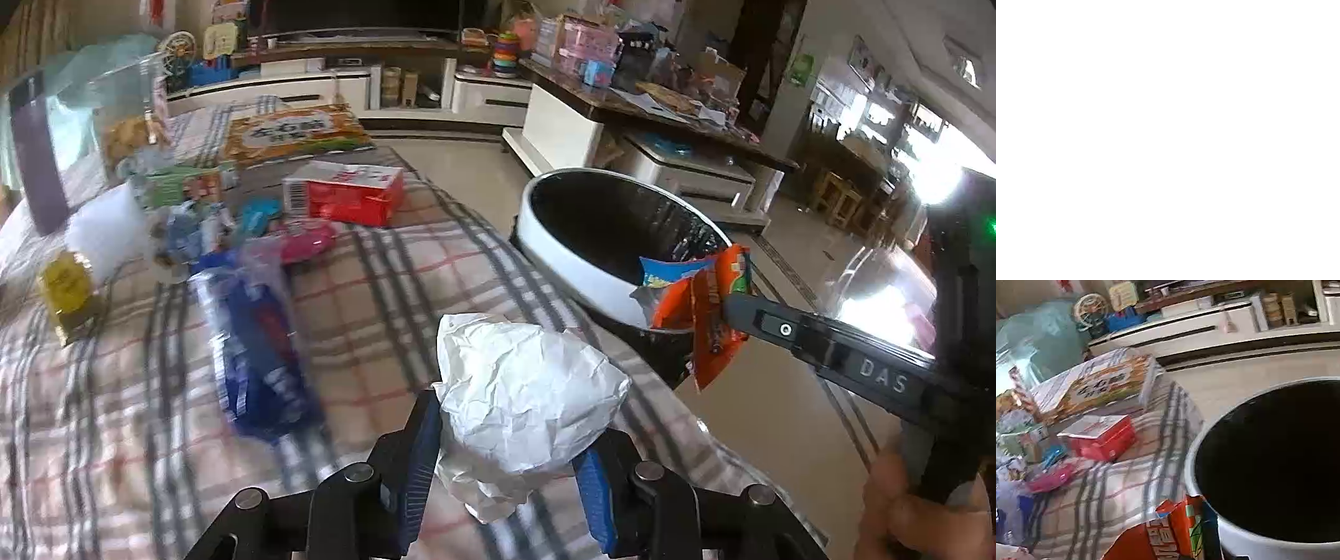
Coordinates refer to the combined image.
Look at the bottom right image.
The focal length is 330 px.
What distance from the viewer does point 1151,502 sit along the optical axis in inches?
9.60

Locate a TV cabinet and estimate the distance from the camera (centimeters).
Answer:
(1255, 320), 174.8 centimeters

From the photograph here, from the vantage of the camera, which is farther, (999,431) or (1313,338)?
(1313,338)

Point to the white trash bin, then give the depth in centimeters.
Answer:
(1319, 547), 14.0 centimeters

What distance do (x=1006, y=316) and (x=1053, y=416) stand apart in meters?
2.829

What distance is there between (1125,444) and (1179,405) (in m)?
0.103

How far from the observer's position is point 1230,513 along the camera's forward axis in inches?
10.29

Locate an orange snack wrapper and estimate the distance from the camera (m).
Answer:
[1160,557], 0.122 m

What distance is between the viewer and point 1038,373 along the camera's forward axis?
190.5 cm

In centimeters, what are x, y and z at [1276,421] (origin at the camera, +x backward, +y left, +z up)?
(-30.7, -10.6, 0.0)

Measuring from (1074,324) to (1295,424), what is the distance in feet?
7.004

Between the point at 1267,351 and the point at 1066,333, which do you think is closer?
the point at 1267,351

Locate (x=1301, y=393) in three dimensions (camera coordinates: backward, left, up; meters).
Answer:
(-0.298, -0.128, 0.029)

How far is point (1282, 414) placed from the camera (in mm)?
306

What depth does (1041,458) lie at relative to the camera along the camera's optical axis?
1.362 feet

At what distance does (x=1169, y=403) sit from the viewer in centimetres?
41.5

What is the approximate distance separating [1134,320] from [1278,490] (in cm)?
193.6

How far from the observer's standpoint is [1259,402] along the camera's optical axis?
303 mm

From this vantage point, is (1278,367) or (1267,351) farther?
(1267,351)

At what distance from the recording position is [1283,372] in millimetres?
1544
